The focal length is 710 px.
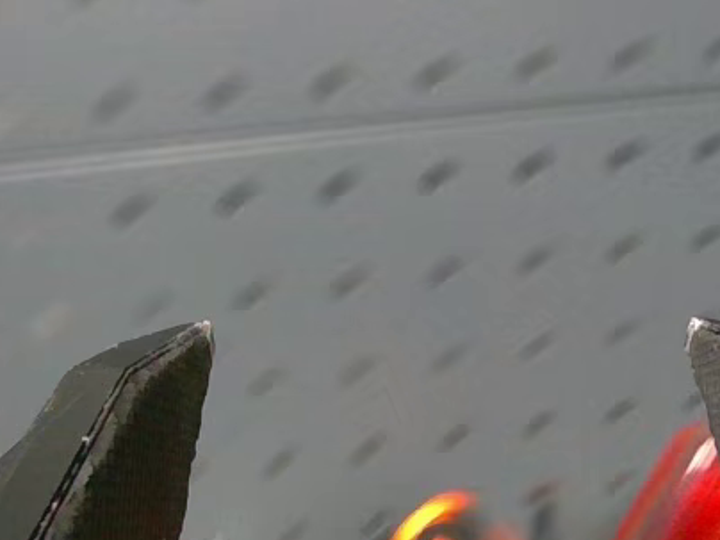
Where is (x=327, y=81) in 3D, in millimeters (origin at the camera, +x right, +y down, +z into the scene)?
(-8, -48, 179)

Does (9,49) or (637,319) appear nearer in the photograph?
(9,49)

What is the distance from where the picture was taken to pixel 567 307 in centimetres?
20.4

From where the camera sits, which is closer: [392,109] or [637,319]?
[392,109]

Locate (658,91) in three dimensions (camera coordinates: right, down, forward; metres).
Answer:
(0.081, -0.049, 0.189)

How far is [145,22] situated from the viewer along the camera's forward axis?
170mm

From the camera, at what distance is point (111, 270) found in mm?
186

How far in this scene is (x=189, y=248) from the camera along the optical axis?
187 mm

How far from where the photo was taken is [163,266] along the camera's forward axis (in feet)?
0.615

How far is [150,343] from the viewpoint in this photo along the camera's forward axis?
9.1 centimetres

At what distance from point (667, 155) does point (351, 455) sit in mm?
125

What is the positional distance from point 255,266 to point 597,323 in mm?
101

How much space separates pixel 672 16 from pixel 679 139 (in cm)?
3.3

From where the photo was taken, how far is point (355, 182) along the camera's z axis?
18.7 centimetres

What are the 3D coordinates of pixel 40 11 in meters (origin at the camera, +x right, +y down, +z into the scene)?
(-0.075, -0.061, 0.167)

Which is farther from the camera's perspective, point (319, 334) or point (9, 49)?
point (319, 334)

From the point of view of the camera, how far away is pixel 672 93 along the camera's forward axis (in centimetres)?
18.9

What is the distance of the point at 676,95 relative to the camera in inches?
7.47

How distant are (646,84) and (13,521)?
0.595 feet

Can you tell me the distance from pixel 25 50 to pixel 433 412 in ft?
0.472
